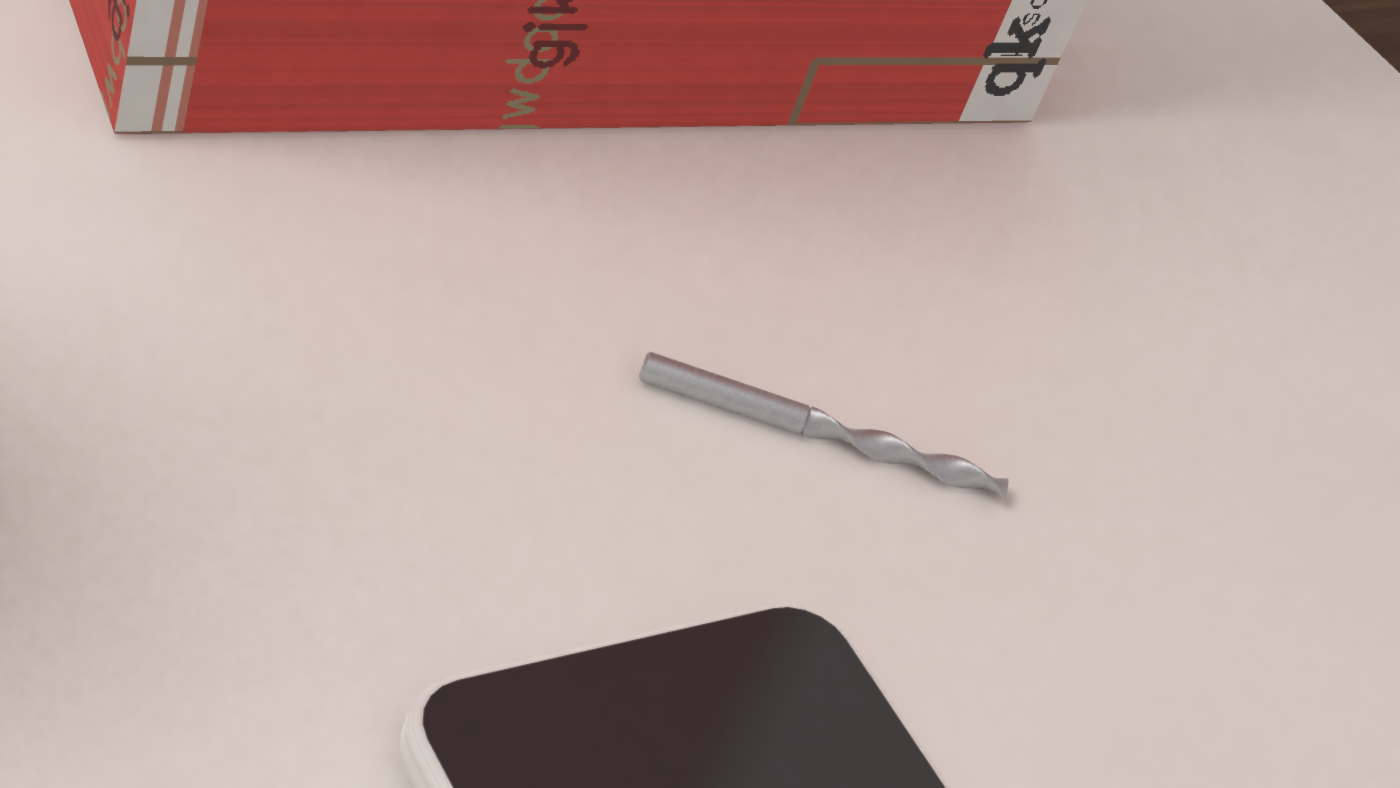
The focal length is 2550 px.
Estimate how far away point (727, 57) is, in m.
0.491
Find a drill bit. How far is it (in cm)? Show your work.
Location: (809, 421)
Edge pixels: (642, 365), (1007, 488)
Size in the image = sqrt((1007 - 642)^2 + (488 - 365)^2) = 385 px
True size: about 6.7 cm
Depth = focal length * true size / size in the image = 2550 * 6.7 / 385 = 44.4 cm
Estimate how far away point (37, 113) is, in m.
0.449
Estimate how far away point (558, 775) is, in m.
0.364
